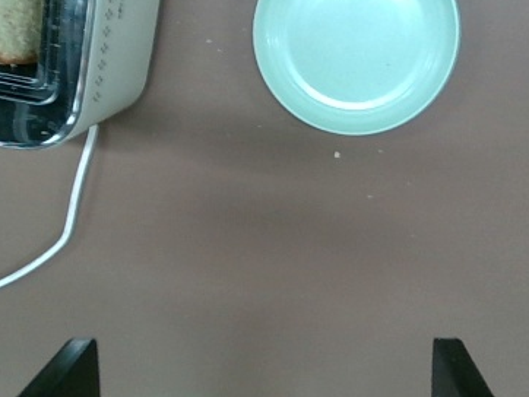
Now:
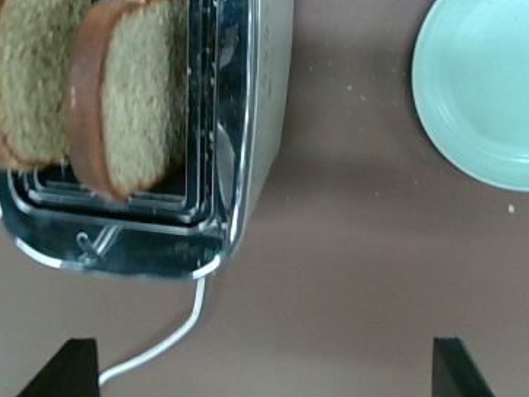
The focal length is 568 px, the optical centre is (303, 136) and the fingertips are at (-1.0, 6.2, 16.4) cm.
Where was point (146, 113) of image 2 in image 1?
[8, 1]
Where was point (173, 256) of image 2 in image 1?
[23, 125]
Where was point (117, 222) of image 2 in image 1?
out of view
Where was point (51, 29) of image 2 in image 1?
out of view
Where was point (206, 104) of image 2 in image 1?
[58, 4]
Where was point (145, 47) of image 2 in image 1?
out of view
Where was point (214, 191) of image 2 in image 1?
[59, 74]
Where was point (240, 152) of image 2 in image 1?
[81, 44]
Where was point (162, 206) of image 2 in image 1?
[19, 85]
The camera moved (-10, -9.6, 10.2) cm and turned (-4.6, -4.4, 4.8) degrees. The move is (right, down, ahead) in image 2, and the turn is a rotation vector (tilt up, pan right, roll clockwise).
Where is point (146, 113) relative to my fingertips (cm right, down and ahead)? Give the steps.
In image 1: (8, 1)
Lens distortion: small
With the camera's turn undone = (8, 1) rotated by (4.6, 4.4, -4.8) degrees = (44, -19)
Disparity in y = -19 - 113 = -132 px
Pixels from centre = -19 - 136 = -155 px
Depth = (focal length * move down - pixels from centre * move ahead) / disparity = (568 * (-9.6) - (-155) * 10.2) / (-132) = (-5452.8 - (-1581)) / (-132) = -3871.8 / (-132) = 29.3 cm
Right of the camera = (x - centre x) * depth / focal length = (146 - 303) * 29.3 / 568 = -8.1 cm
Down from the camera = (y - centre y) * depth / focal length = (113 - 136) * 29.3 / 568 = -1.2 cm
From the fingertips = (right, down, depth) - fingertips = (-8.1, -1.2, 29.3) - (-1.0, 6.2, 16.4) = (-7.1, -7.4, 12.9) cm
Between the fingers? no
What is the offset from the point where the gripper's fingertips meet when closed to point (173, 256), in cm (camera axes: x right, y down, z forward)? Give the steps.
In image 1: (23, 125)
Lens distortion: small
With the camera's turn undone = (23, 125) rotated by (4.6, 4.4, -4.8) degrees = (73, 101)
Disparity in y = 101 - 256 = -155 px
Pixels from centre = 101 - 136 = -35 px
Depth = (focal length * move down - pixels from centre * move ahead) / disparity = (568 * (-9.6) - (-35) * 10.2) / (-155) = (-5452.8 - (-357)) / (-155) = -5095.8 / (-155) = 32.9 cm
Right of the camera = (x - centre x) * depth / focal length = (173 - 303) * 32.9 / 568 = -7.5 cm
Down from the camera = (y - centre y) * depth / focal length = (256 - 136) * 32.9 / 568 = 7.0 cm
From the fingertips = (right, down, depth) - fingertips = (-7.5, 7.0, 32.9) - (-1.0, 6.2, 16.4) = (-6.5, 0.8, 16.5) cm
Between the fingers? no
